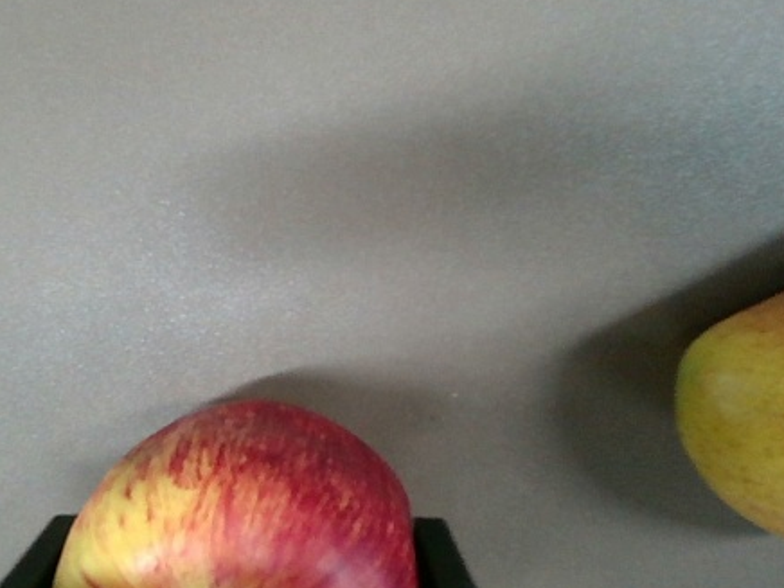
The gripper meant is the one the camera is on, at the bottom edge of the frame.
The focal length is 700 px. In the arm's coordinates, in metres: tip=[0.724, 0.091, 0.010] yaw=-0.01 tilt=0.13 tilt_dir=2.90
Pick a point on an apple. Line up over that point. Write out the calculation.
Apple: at (234, 578)
Where the gripper would land: (247, 567)
Gap right in the image ≈ 0.008 m
Gap up in the image ≈ 0.021 m
Image right, in the arm's axes = (cos(yaw), sin(yaw)) = (cos(-0.01), sin(-0.01)) = (1.000, -0.010)
Image up, in the arm's axes = (-sin(yaw), cos(yaw)) = (0.010, 1.000)
Move = gap right × image right + gap up × image up = 0.008 × (1.000, -0.010) + 0.021 × (0.010, 1.000) = (0.008, 0.021) m
Goal = tip + move = (0.724, 0.091) + (0.008, 0.021) = (0.732, 0.112) m
Length of the move = √(0.008² + 0.021²) = 0.022 m
Lined up before the move (within 0.02 m)? 0.022 ≥ 0.02, so no
